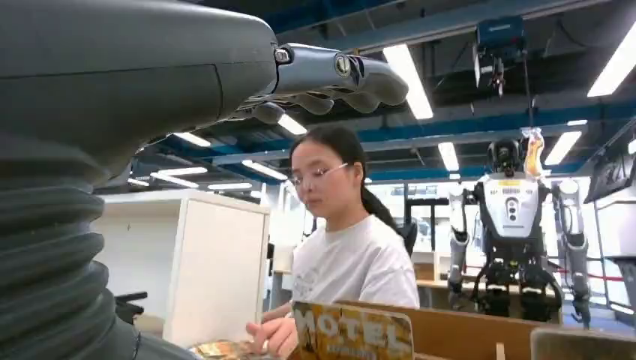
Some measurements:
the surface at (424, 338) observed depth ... 16 cm
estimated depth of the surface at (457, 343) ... 16 cm
